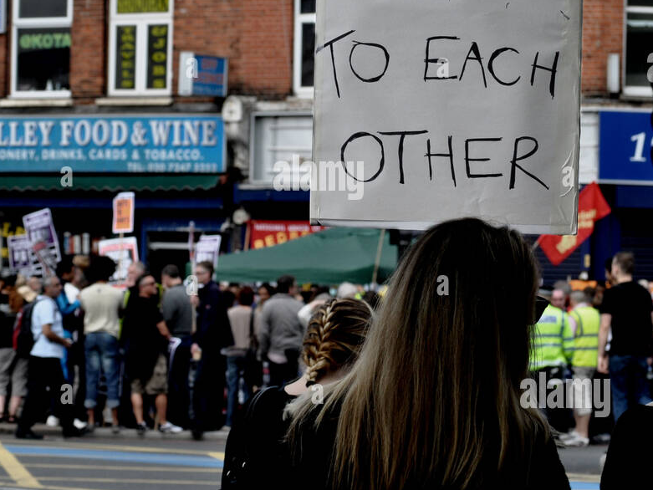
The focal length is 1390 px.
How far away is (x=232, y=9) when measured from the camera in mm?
22480

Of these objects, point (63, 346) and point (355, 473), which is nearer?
point (355, 473)

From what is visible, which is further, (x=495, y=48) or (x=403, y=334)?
(x=495, y=48)

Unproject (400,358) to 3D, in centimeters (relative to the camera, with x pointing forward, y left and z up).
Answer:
(247, -13, -20)

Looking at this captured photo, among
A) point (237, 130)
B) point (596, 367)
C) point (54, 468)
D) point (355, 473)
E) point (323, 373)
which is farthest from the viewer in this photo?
point (237, 130)

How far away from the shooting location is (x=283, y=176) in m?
21.7

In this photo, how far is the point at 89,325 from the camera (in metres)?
15.2

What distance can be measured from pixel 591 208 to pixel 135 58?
26.7 ft

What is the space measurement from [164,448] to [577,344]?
448 cm

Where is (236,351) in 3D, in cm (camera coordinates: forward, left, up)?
(1543, 100, -118)

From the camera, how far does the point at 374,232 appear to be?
54.2 feet

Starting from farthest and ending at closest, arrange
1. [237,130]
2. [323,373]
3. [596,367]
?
[237,130] > [596,367] > [323,373]

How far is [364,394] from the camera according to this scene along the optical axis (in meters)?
2.49

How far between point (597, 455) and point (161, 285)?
342 inches

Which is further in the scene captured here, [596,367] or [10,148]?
[10,148]

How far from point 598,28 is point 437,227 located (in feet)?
63.7

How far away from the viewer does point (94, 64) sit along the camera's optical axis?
902 inches

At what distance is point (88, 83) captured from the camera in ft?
75.4

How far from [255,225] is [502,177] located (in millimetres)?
18434

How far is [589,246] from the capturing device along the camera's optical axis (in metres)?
21.4

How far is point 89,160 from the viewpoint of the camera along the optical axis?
2280 cm

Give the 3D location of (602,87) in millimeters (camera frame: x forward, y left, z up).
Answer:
(21261, -4231, 2417)

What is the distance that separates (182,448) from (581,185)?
376 inches
